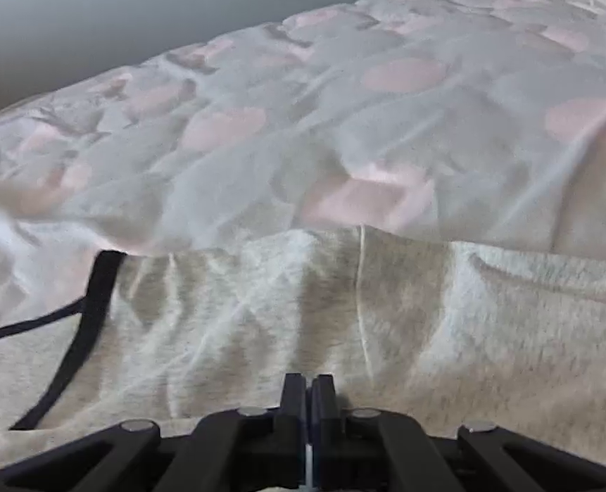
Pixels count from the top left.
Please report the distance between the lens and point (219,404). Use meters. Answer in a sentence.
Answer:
The camera sees point (219,404) at a depth of 0.175m.
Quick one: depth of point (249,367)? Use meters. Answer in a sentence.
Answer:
From the lens, point (249,367) is about 0.182m away.
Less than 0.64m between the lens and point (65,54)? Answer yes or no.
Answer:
No.
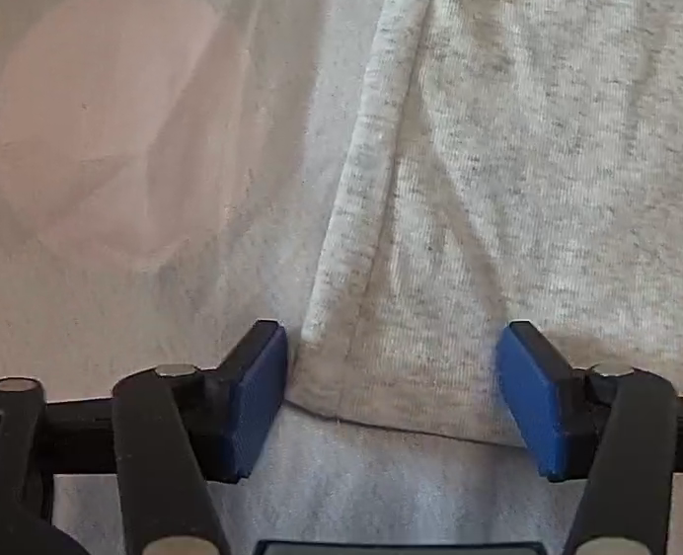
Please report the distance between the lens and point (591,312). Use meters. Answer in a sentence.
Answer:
The camera sees point (591,312) at a depth of 0.157m.
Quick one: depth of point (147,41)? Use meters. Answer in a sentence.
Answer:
From the lens, point (147,41) is about 0.166m away.
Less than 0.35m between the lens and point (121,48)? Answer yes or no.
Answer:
Yes.
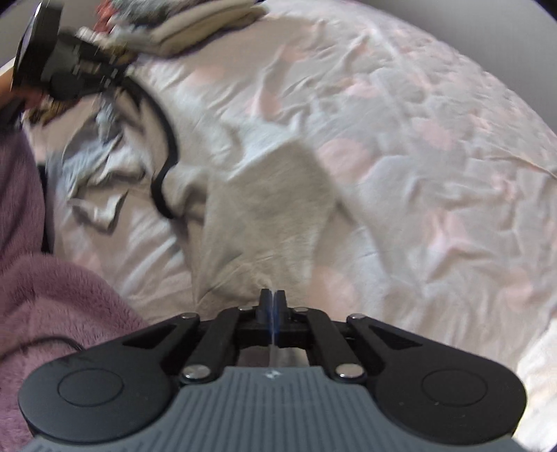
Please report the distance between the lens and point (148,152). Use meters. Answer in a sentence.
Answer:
The camera sees point (148,152) at a depth of 0.279m.
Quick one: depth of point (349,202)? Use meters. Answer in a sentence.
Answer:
From the lens, point (349,202) is about 0.271m away.
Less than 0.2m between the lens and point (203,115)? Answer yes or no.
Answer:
No.
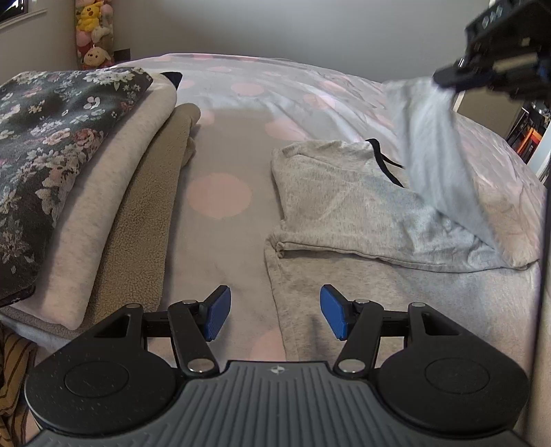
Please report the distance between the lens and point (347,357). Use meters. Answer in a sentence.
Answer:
The camera sees point (347,357) at a depth of 0.064m.
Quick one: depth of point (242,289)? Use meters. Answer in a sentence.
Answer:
From the lens, point (242,289) is about 0.196m away.
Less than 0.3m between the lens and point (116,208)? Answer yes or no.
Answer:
Yes.
